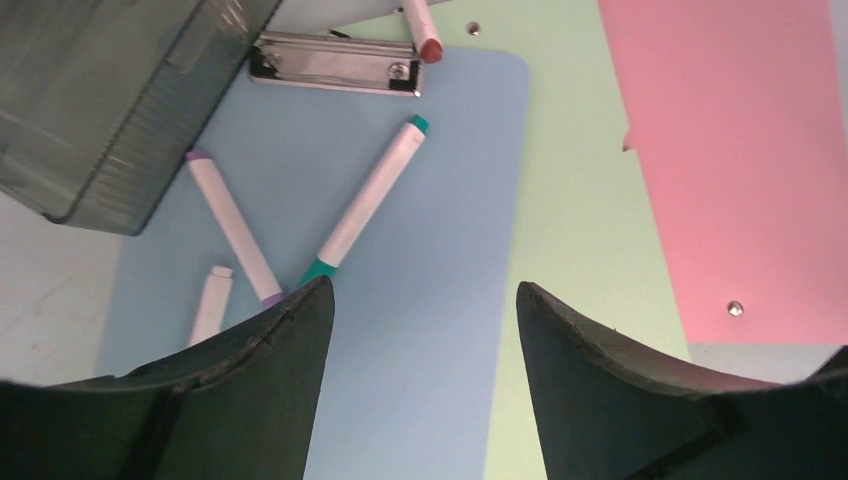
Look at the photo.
[request] After exchanging the two side halves of this picture, would the right half contain the part of the blue clipboard near x=295, y=140?
[reply] Yes.
[request] If this image were a map with north pointing down, which of the white stick near x=219, y=279 or the white marker near x=201, y=165 would lie further north?
[reply] The white stick.
[request] If an object at the centre and the blue clipboard near x=295, y=140 were listed from right to left, would the blue clipboard near x=295, y=140 be listed before or after the centre object?
[reply] After.
[request] Were the photo reflected across its horizontal midline, where would the white stick near x=219, y=279 end up, left or right?
[reply] Left.
